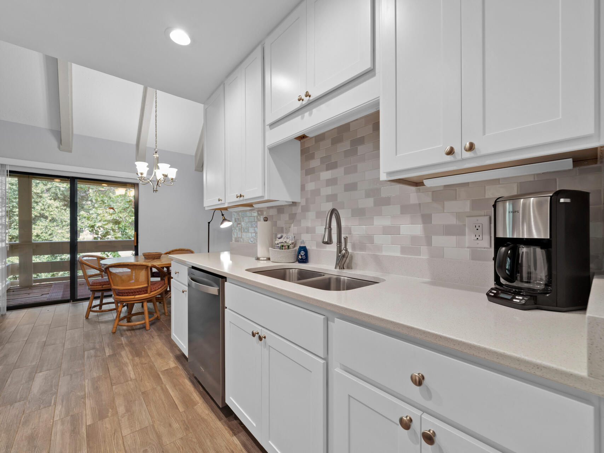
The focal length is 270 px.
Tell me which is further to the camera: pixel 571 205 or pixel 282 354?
pixel 282 354

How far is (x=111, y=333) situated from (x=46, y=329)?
0.84 metres

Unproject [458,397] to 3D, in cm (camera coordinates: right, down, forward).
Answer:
(36, 40, 63)

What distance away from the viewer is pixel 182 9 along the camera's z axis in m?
1.53

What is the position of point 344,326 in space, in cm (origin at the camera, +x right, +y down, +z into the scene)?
(14, 34, 90)

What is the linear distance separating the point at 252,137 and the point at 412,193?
1.18 meters

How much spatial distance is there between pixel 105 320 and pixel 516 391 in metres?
4.24

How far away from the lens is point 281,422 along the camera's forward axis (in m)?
1.18

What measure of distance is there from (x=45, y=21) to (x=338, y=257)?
7.48ft

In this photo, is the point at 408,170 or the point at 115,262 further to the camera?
the point at 115,262

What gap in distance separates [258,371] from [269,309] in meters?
0.34

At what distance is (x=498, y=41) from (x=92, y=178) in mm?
5564

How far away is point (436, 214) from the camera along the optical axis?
1309 millimetres

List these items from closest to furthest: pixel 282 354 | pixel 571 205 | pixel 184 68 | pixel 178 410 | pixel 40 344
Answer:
pixel 571 205 < pixel 282 354 < pixel 178 410 < pixel 184 68 < pixel 40 344

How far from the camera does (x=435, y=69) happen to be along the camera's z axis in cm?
94

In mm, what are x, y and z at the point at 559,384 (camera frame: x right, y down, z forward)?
(492, 302, 512)

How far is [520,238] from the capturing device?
0.83 m

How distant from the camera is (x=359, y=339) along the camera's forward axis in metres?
0.85

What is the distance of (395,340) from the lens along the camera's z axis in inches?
29.7

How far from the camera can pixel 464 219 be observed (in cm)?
121

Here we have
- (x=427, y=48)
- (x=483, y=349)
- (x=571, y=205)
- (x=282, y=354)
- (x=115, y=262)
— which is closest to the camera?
(x=483, y=349)

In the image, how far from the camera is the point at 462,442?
2.03ft
